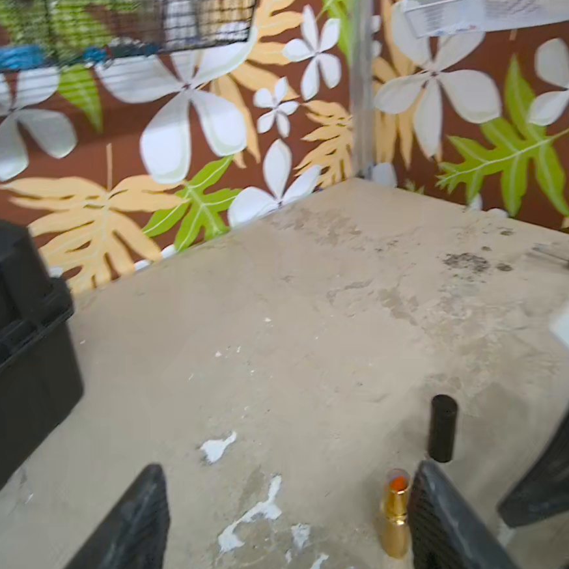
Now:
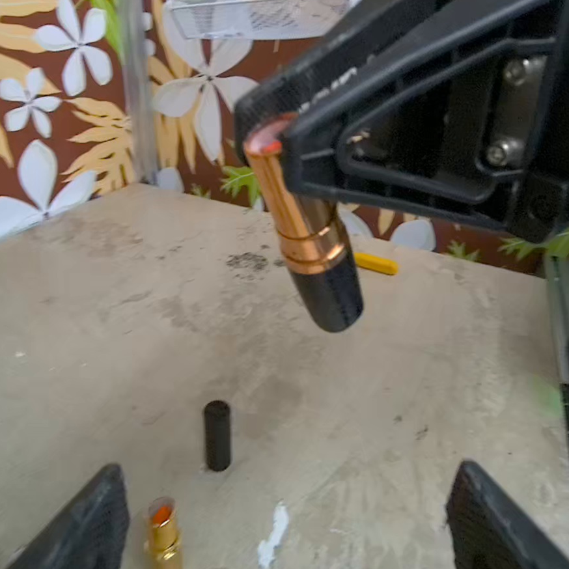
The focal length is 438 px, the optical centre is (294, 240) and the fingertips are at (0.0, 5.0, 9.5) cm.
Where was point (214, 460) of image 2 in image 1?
[436, 450]
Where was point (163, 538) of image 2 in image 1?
[397, 505]
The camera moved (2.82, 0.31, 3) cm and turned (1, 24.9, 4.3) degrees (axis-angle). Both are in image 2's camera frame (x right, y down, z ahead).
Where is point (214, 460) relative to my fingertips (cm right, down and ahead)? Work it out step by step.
Match in image 1: (436, 450)
Lens distortion: small
Without the rotation = (436, 450) rotated by (-1, -24.9, -4.3) degrees = (256, 445)
Disparity in x = 256 − 214 = 42 px
Pixels from centre = 256 − 294 = -38 px
Depth = (focal length × move right − pixels from centre × move ahead) / disparity = (438 × 2.82 − (-38) × 3) / 42 = (1235.16 − (-114)) / 42 = 1349.16 / 42 = 32.1 cm
Right of the camera ≈ -5.9 cm
Down from the camera ≈ 15.1 cm
From the fingertips = (right, down, depth) − fingertips = (-5.9, 15.1, 32.1) − (0.0, 5.0, 9.5) = (-5.9, 10.1, 22.6) cm
Between the fingers? no
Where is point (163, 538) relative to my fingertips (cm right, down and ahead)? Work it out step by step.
Match in image 1: (397, 505)
Lens distortion: small
Without the rotation = (397, 505) rotated by (-1, -24.9, -4.3) degrees = (224, 510)
Disparity in x = 224 − 163 = 61 px
Pixels from centre = 224 − 294 = -70 px
Depth = (focal length × move right − pixels from centre × move ahead) / disparity = (438 × 2.82 − (-70) × 3) / 61 = (1235.16 − (-210)) / 61 = 1445.16 / 61 = 23.7 cm
Right of the camera ≈ -7.1 cm
Down from the camera ≈ 15.1 cm
From the fingertips = (right, down, depth) − fingertips = (-7.1, 15.1, 23.7) − (0.0, 5.0, 9.5) = (-7.1, 10.1, 14.2) cm
Between the fingers? no
